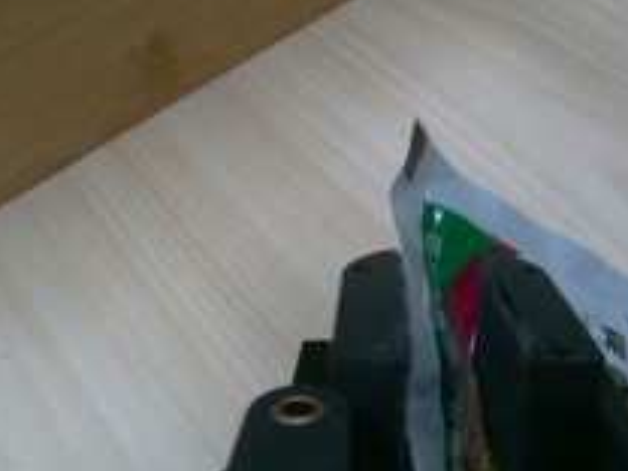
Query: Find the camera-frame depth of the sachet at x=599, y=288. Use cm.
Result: About 13.4 centimetres
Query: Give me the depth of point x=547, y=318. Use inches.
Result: About 3.0 inches
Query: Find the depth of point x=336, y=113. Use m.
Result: About 0.192 metres
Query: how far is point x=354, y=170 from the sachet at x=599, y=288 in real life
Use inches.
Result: About 2.9 inches
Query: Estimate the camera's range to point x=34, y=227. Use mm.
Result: About 184 millimetres
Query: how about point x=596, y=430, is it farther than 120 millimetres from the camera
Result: No
